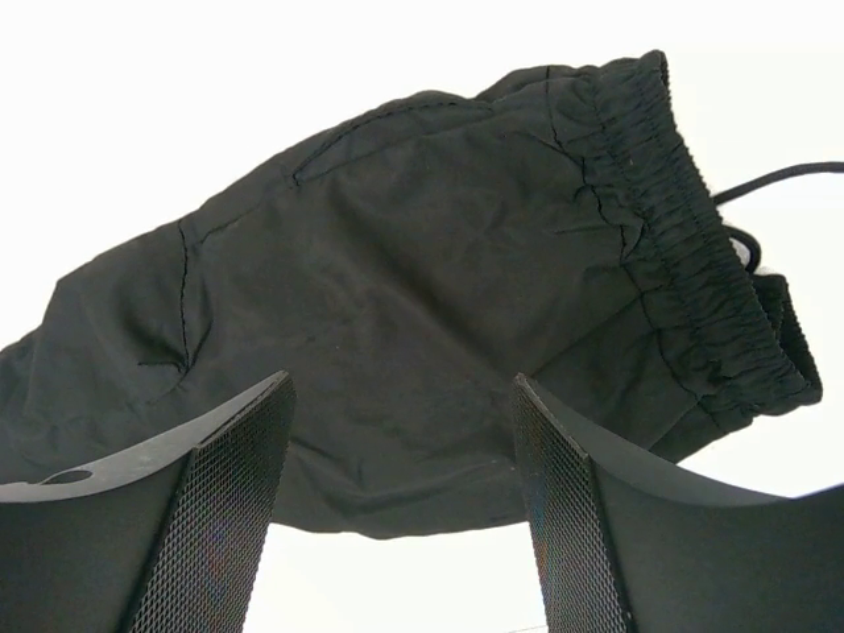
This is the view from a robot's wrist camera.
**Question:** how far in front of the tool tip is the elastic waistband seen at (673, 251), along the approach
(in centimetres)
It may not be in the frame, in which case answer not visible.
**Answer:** ~8.2 centimetres

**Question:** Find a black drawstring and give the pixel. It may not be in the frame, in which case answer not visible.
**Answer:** (777, 177)

